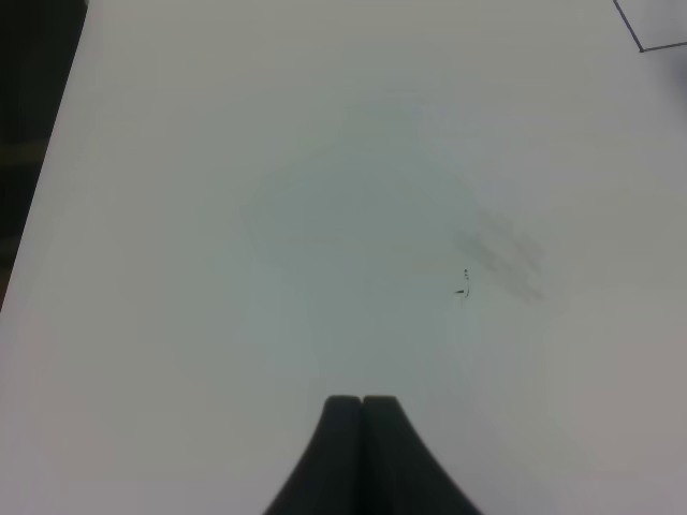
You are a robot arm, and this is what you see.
How far back from the lens is pixel (204, 249)?
=> 42.0 cm
how far is it the white table seen at (215, 215) to pixel (204, 249)
=> 2.8 cm
From this vantage point, how far off is the white table seen at (215, 215)?
=> 43.5 cm
Depth check: which is nearer the camera, pixel (425, 320) or pixel (370, 109)?
=> pixel (425, 320)
How far is pixel (277, 211) from where the picture was taken?
=> 43.2 cm
What's the range from the camera to pixel (39, 372)?
=> 38.2 cm
between pixel (275, 38) and pixel (677, 59) which is further from camera
=> pixel (275, 38)
Estimate, in the real 3D scene, the distance from pixel (277, 211) to pixel (425, 320).
=> 12.6 cm
